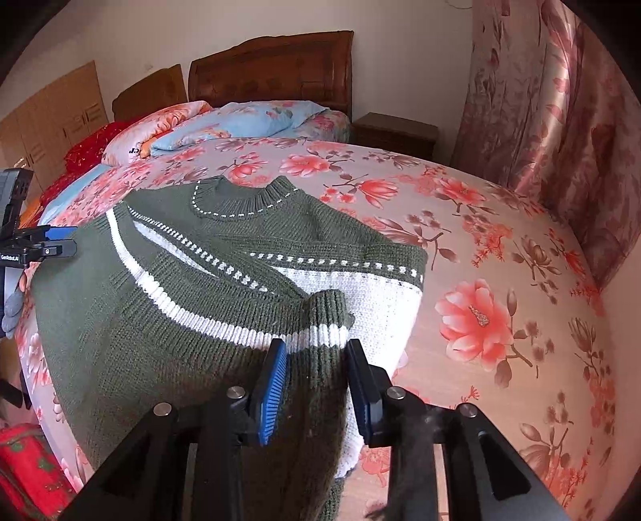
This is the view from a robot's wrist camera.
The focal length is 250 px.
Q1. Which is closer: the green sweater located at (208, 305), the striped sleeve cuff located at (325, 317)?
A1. striped sleeve cuff

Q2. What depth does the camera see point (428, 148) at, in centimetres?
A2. 107.4

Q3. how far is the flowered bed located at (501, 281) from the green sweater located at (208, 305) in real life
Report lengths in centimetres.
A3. 25.7

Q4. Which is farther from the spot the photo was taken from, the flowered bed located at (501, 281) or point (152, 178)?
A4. point (152, 178)

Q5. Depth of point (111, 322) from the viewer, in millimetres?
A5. 142

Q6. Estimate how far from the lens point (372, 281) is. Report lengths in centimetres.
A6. 16.4

